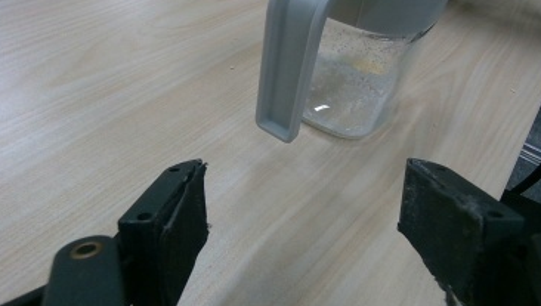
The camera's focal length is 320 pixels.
checking depth order, the spot at pixel (450, 223) or the spot at pixel (436, 293) nearer the camera?
Answer:
The spot at pixel (450, 223) is nearer.
Checking: how far is the spot at pixel (241, 297) from my camera right now (cm)?
Answer:
12.9 cm.
Please report the distance between the lens and the spot at pixel (173, 136). (in cm)
Answer:
Looks like 18.1 cm.
Estimate how far from the lens the spot at pixel (393, 18) is. (in cm)
Answer:
The camera is 13.0 cm from the spot at pixel (393, 18).
How far off is the spot at pixel (173, 136) from the spot at pixel (346, 12) (cm)?
Answer:
Best guess: 11.0 cm.
